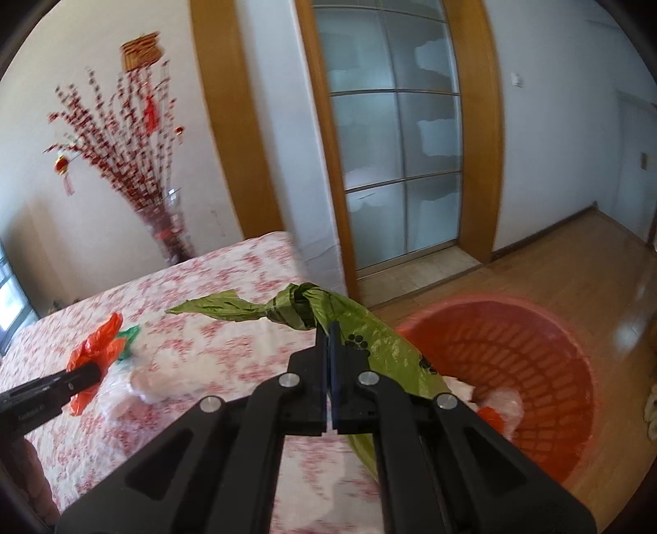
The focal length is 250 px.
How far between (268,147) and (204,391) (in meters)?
0.785

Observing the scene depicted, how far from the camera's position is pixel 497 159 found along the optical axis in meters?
1.050

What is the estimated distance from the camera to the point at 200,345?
283mm

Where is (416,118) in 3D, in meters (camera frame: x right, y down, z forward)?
(0.487, -0.813, 1.133)

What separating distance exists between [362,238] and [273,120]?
0.868 meters

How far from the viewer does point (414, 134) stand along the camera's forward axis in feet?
3.868

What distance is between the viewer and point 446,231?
1592mm

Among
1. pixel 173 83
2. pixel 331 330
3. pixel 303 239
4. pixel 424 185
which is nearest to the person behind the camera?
pixel 331 330

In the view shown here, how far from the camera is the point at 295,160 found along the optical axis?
83.1 cm

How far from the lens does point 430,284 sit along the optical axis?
1.398m

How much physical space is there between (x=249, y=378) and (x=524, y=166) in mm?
1777

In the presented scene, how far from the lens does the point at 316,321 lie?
0.418 ft

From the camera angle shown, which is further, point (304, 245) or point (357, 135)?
point (357, 135)

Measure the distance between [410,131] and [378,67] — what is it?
393 millimetres

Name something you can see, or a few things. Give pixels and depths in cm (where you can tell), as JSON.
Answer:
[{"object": "glass-paned door", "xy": [394, 143]}, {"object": "orange basket", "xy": [534, 361], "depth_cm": 24.3}, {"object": "wooden floor", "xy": [575, 279]}, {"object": "clear plastic bag", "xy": [140, 378]}, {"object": "knotted olive-green plastic bag", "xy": [361, 345]}]

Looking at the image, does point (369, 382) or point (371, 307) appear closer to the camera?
point (369, 382)

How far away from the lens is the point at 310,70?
659 mm

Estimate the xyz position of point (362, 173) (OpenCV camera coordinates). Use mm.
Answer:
(184, -492, 1232)
